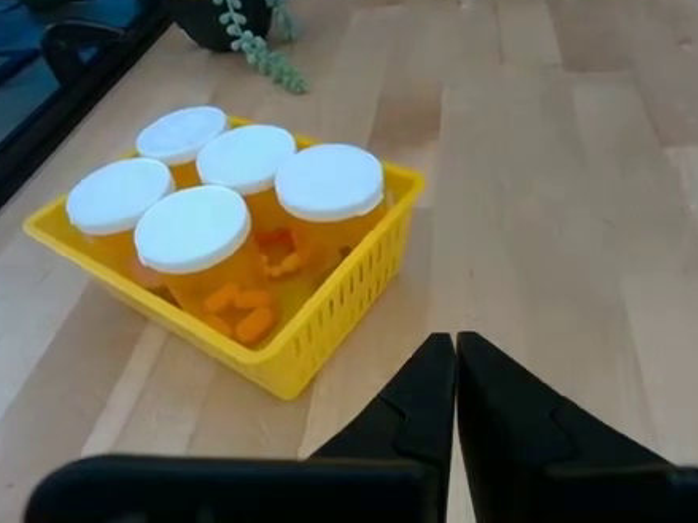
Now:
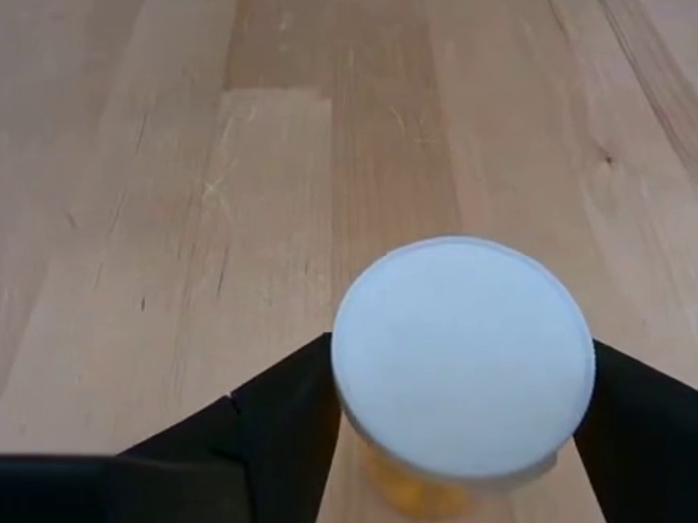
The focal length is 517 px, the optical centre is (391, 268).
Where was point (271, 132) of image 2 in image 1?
out of view
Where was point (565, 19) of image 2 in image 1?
out of view
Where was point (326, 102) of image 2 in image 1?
out of view
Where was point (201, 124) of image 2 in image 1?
[661, 168]
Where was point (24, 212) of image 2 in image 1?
[575, 217]
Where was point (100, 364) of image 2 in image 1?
[682, 303]
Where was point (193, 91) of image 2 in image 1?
[642, 148]
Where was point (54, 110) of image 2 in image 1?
[554, 159]
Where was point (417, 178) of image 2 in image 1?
out of view
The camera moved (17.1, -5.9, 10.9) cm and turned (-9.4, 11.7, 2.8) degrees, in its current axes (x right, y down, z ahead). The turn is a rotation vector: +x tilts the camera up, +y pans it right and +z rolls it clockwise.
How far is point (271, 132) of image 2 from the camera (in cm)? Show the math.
In image 1: out of view, so can't triangulate
Estimated depth ≈ 20.9 cm
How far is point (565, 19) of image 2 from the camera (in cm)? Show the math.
In image 1: out of view, so can't triangulate
Estimated depth ≈ 26.2 cm
